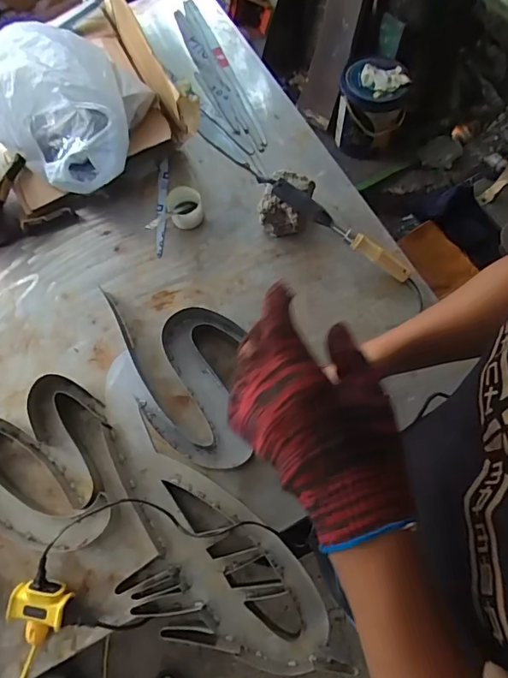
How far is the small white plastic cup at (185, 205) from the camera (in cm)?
95.5
